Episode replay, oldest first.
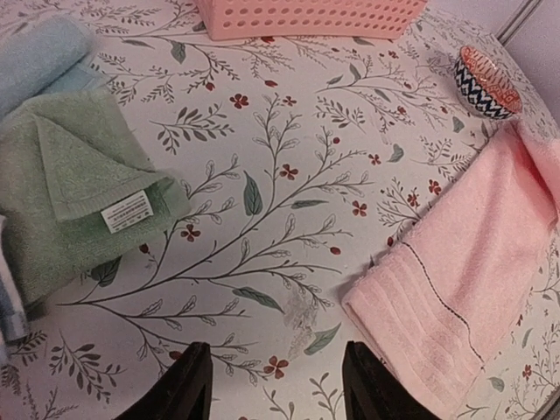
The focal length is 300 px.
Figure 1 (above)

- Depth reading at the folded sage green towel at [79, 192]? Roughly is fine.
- approximately 158mm
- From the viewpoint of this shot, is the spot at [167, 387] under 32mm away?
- no
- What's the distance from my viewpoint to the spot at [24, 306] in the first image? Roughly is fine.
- approximately 128mm
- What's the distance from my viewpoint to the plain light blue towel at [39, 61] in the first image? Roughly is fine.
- approximately 172mm
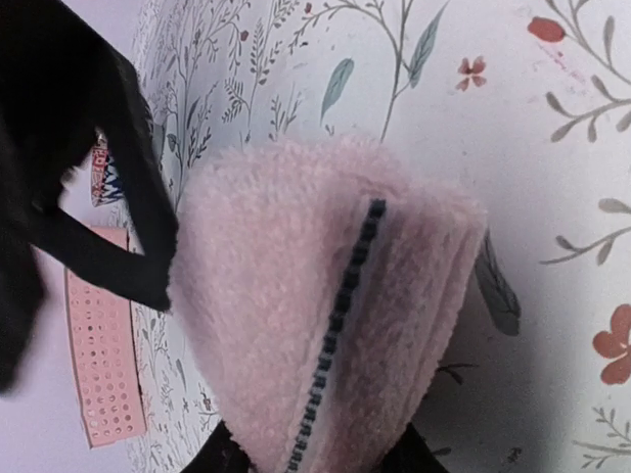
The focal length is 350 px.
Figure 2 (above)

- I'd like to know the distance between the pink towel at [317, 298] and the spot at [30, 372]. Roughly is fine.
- approximately 662mm
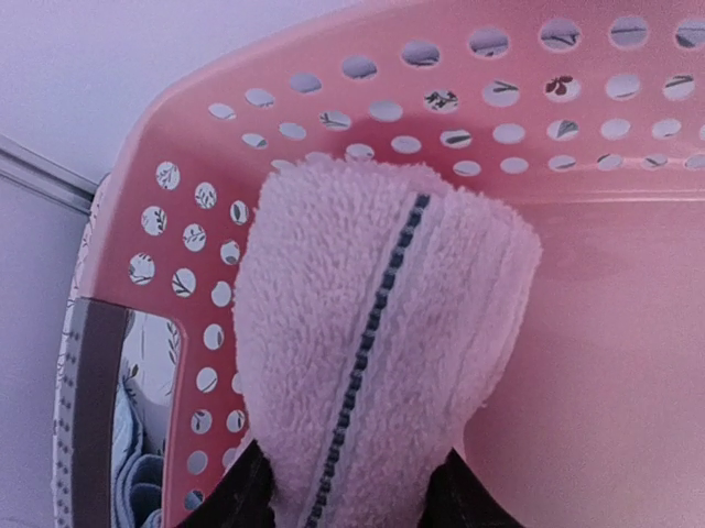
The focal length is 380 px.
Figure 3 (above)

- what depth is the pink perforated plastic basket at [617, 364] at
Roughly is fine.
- approximately 90mm
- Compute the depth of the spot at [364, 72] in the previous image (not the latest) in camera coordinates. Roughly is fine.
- approximately 114mm
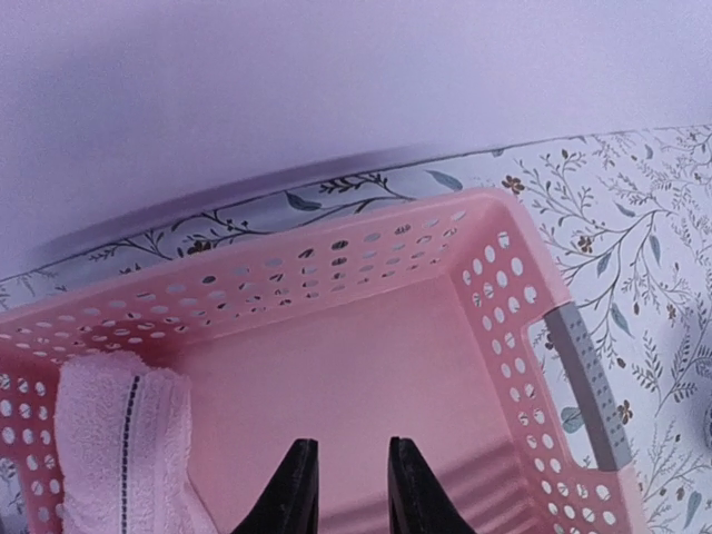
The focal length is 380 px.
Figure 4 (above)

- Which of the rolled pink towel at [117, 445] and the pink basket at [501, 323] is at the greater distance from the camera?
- the pink basket
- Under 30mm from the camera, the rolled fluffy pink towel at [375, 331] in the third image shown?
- no
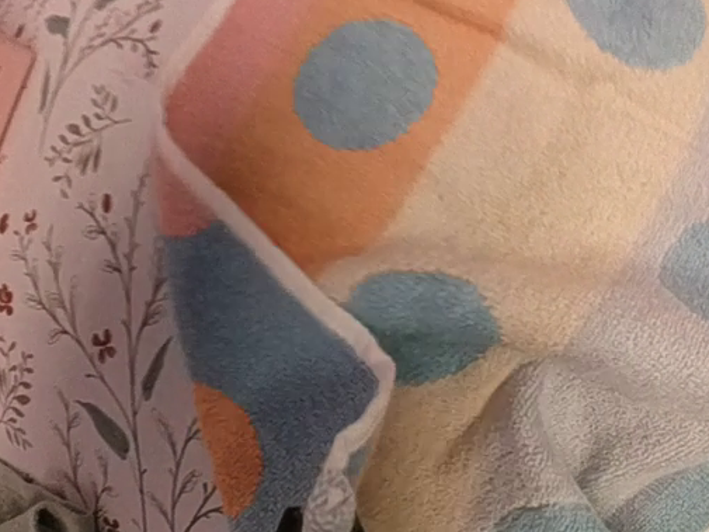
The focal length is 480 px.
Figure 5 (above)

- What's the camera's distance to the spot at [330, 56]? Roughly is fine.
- approximately 143mm
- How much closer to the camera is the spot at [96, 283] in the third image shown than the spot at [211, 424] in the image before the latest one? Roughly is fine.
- 101mm
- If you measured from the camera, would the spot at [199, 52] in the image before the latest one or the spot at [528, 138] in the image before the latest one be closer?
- the spot at [199, 52] in the image before the latest one
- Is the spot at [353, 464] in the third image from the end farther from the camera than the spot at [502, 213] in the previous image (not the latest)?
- no
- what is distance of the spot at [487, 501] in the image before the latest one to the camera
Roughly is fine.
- approximately 181mm
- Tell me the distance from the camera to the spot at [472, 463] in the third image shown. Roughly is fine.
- approximately 102mm
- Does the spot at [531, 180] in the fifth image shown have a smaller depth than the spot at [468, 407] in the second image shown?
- no
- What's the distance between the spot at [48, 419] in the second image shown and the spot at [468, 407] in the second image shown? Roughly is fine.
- approximately 703mm
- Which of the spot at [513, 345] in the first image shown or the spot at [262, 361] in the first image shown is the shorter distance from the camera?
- the spot at [262, 361] in the first image shown
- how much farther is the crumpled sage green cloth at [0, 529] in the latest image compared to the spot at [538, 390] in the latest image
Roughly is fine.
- approximately 62mm
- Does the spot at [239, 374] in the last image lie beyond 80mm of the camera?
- yes
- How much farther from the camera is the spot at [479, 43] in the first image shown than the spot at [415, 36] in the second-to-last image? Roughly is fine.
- 310mm
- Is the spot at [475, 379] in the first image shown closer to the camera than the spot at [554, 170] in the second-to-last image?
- yes
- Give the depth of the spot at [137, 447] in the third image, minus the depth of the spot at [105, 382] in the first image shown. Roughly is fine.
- 25mm
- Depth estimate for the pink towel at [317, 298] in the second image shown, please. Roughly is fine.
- approximately 54mm
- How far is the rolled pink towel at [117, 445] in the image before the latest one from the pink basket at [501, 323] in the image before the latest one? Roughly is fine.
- approximately 201mm
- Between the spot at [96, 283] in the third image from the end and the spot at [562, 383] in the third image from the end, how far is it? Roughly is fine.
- approximately 139mm
